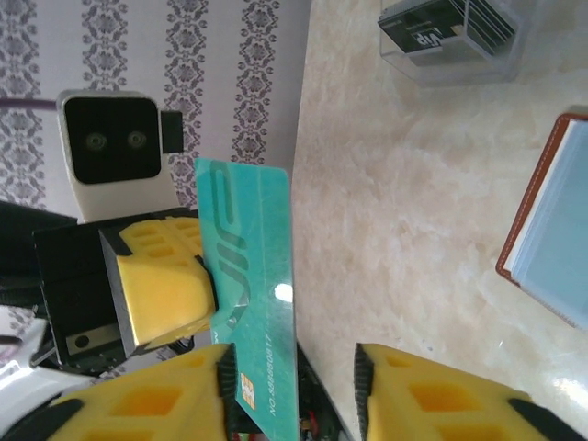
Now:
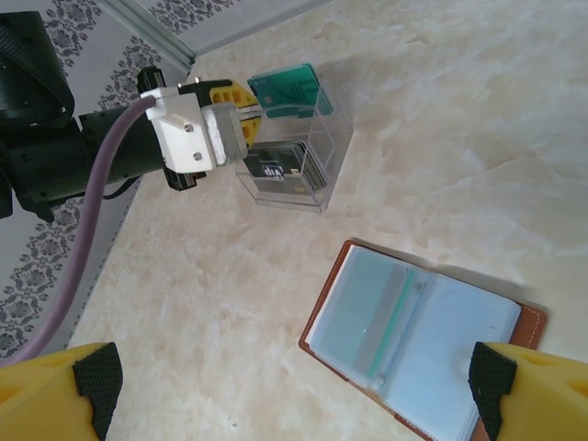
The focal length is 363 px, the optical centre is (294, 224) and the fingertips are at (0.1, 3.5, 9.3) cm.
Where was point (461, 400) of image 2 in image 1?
out of view
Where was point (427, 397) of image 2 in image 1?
out of view
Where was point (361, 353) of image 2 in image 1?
out of view
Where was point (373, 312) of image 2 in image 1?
out of view
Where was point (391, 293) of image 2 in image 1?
out of view
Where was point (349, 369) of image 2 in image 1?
[577, 314]
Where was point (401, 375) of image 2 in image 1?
out of view
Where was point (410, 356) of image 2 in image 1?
out of view
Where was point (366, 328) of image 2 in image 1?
out of view
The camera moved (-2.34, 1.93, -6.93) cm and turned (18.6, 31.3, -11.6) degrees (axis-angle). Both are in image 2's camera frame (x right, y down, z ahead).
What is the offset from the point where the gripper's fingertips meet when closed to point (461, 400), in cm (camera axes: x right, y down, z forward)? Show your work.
Same point in image 1: out of view, so can't triangulate
Estimated depth ≈ 21.4 cm
Right of the camera ≈ 10.0 cm
Down from the camera ≈ 10.5 cm
From the fingertips = (right, down, depth) − fingertips = (10.0, 10.5, 21.4) − (0.1, 3.5, 9.3) = (9.9, 7.0, 12.1) cm
Between the fingers? no
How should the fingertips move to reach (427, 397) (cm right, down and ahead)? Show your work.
Same point in image 1: out of view, so can't triangulate
Estimated depth ≈ 22.7 cm
Right of the camera ≈ 8.5 cm
Down from the camera ≈ 11.0 cm
From the fingertips = (right, down, depth) − fingertips = (8.5, 11.0, 22.7) − (0.1, 3.5, 9.3) = (8.4, 7.5, 13.4) cm
Between the fingers? no
